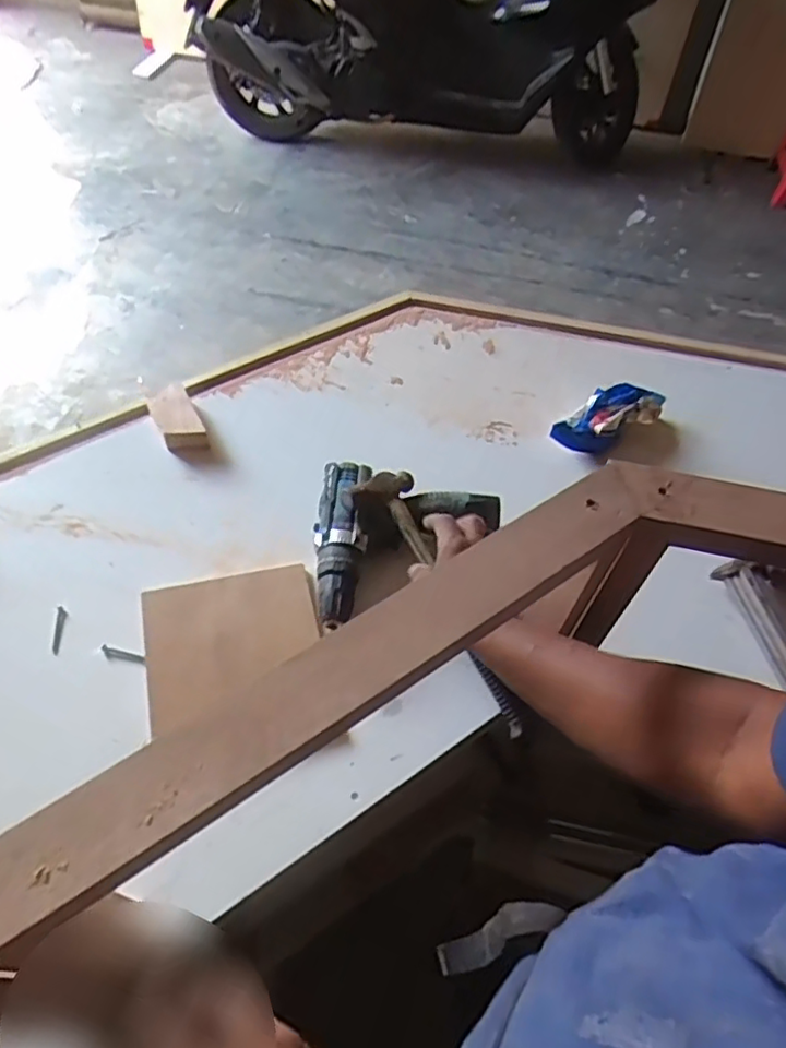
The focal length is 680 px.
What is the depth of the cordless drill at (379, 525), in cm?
73.3
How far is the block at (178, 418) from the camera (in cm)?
84.8
